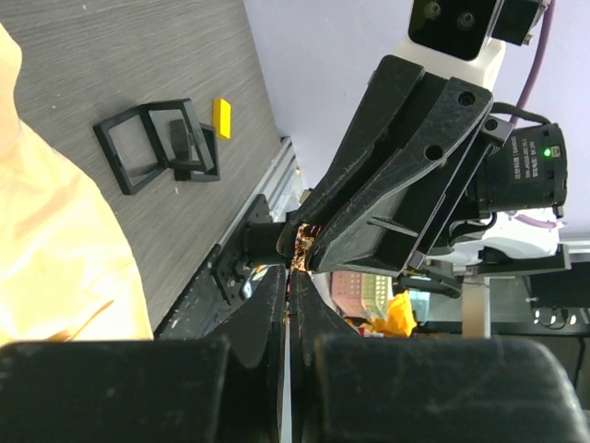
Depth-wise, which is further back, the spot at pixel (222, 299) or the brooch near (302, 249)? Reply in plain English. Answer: Farther: the spot at pixel (222, 299)
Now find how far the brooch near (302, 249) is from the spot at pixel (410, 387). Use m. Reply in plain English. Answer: Around 0.123 m.
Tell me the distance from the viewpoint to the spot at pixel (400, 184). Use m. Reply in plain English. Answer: It's 0.170 m away.
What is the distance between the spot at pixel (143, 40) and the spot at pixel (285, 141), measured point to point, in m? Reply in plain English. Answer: The distance is about 0.411 m.
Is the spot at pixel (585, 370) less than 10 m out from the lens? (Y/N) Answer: Y.
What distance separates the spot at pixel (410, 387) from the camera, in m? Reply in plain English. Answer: Around 0.031 m.
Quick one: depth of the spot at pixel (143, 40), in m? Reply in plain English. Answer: The spot at pixel (143, 40) sits about 0.416 m away.
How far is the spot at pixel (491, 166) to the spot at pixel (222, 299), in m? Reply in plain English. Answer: About 0.380 m, straight-line.
